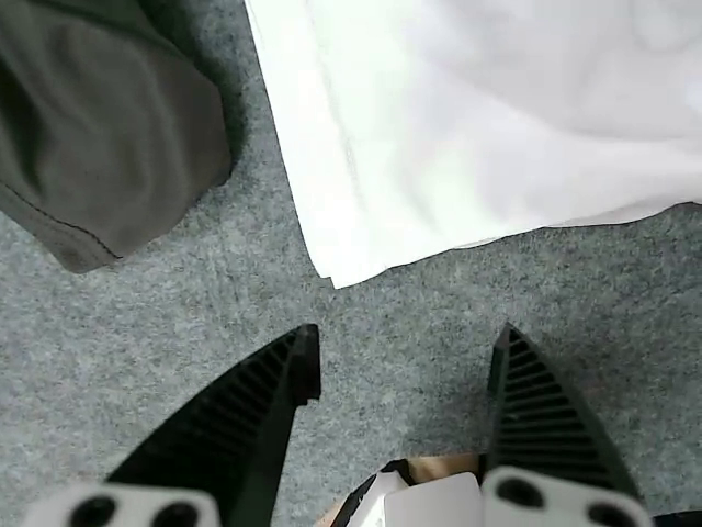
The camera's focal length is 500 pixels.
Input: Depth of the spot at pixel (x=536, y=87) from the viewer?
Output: The depth is 16.7 cm.
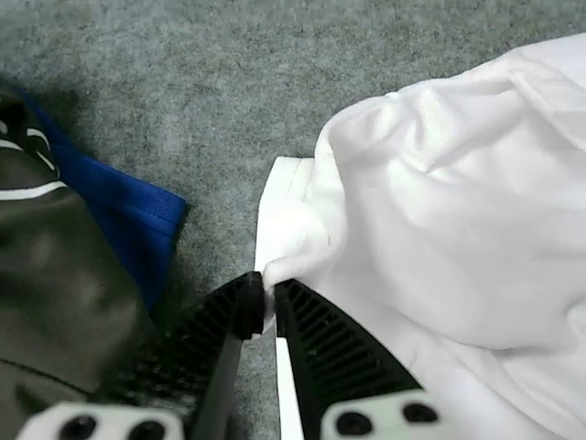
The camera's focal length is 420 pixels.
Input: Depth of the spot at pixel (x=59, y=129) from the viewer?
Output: The depth is 25.1 cm.
